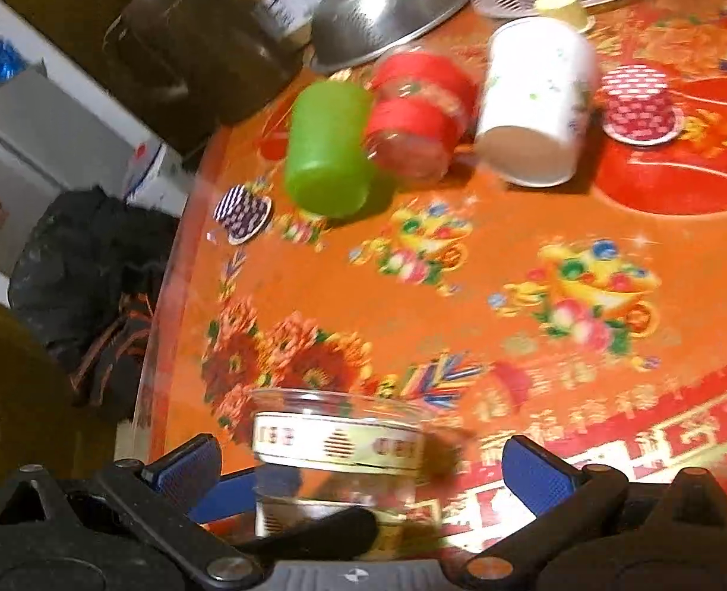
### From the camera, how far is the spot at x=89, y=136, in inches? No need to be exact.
Its depth is about 56 in.

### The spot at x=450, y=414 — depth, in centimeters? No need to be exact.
Looks like 19 cm.

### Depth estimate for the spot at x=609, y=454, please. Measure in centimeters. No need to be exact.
Close to 14 cm.

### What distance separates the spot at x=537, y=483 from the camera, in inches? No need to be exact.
Maybe 4 in.

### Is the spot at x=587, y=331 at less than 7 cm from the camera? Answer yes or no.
No.

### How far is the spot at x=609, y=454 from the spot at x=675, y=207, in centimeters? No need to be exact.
~13 cm

